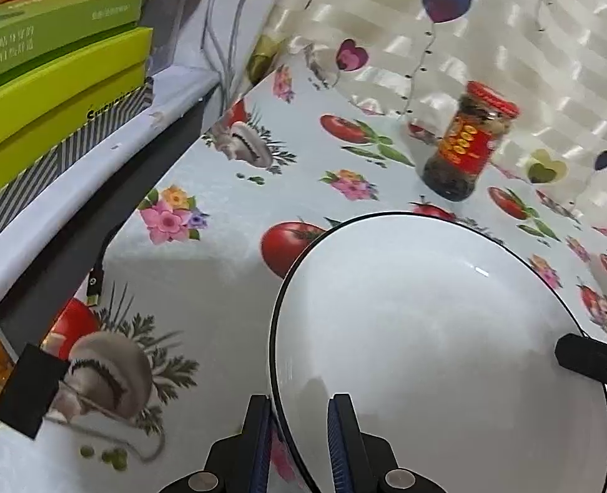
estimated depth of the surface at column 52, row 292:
0.29 m
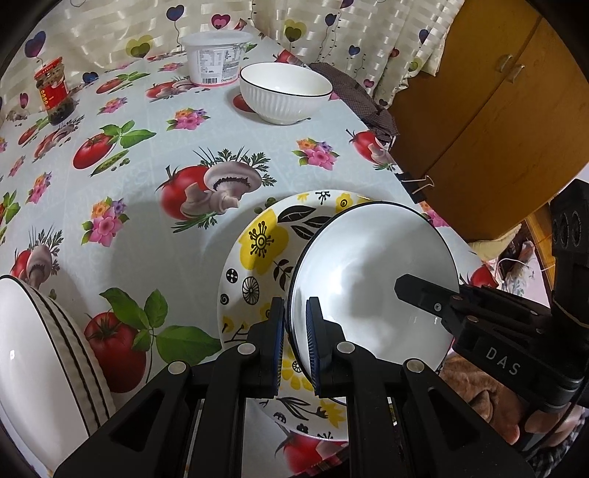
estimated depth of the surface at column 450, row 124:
0.62 m
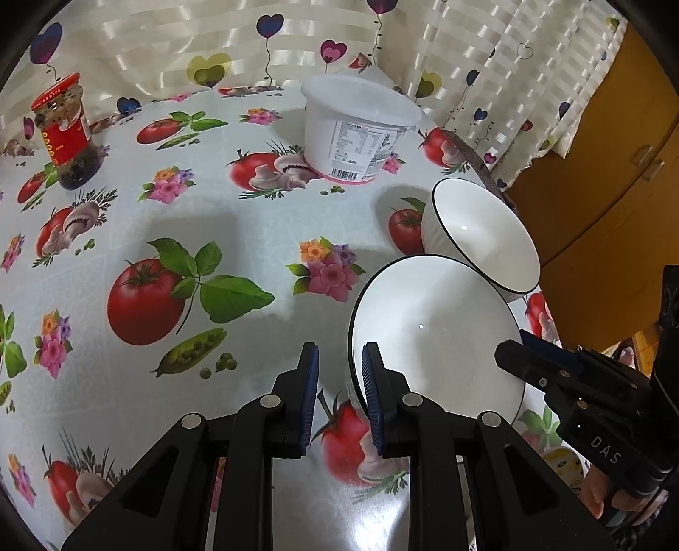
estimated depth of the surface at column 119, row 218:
0.17 m
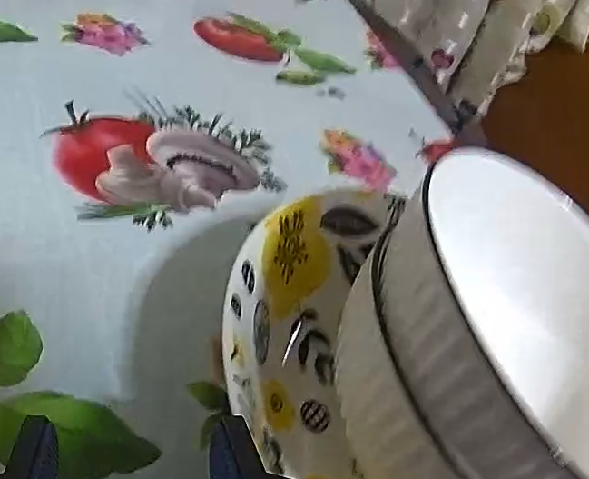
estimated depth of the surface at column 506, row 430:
0.11 m
